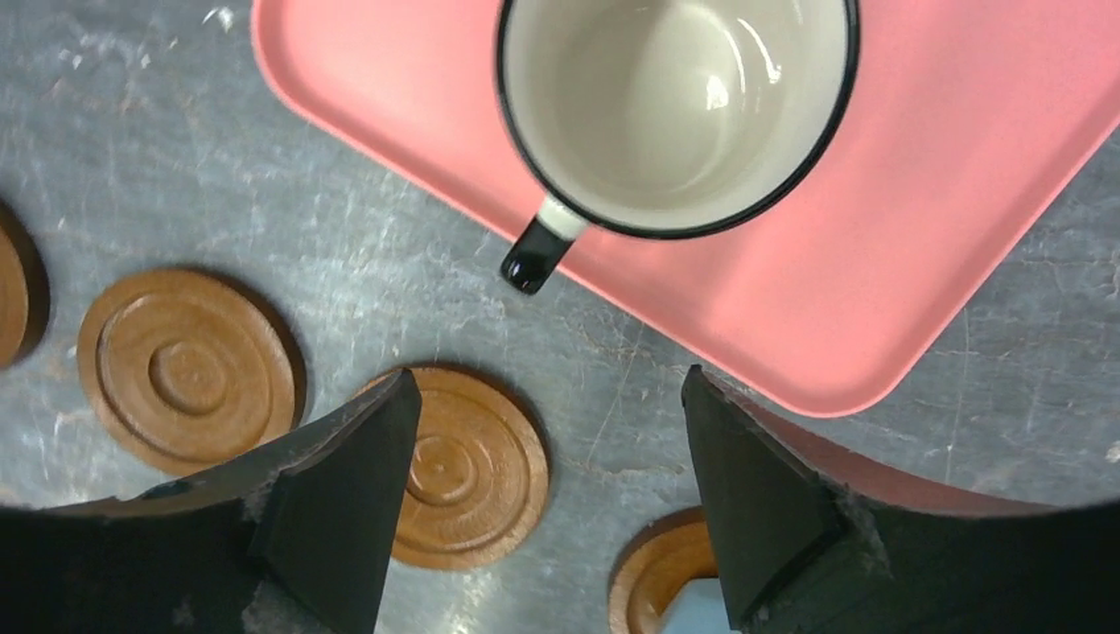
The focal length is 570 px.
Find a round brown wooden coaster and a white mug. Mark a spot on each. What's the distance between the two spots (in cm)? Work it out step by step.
Round brown wooden coaster: at (192, 377), depth ≈ 27.7 cm
White mug: at (674, 98), depth ≈ 23.1 cm
Offset in the image plane ≈ 25.5 cm
Depth offset = 27.7 - 23.1 = 4.6 cm
Distance = √(offset in the image plane² + depth offset²) = √(25.5² + 4.6²) = 25.9 cm
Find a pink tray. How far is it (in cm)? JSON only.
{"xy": [985, 108], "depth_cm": 22.2}
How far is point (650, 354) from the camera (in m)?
0.262
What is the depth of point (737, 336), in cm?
25.4
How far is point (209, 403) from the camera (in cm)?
28.0
